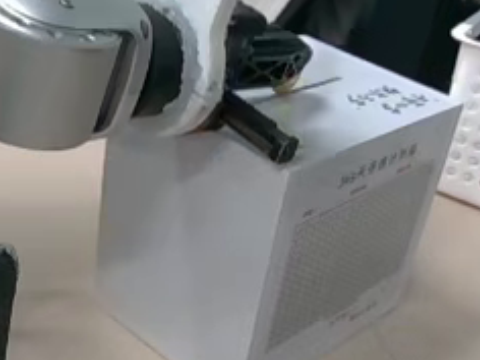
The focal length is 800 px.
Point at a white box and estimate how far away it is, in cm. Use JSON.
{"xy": [243, 265], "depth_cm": 36.4}
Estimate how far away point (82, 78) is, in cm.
27.7
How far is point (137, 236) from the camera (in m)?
0.421
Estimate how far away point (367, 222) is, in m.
0.408
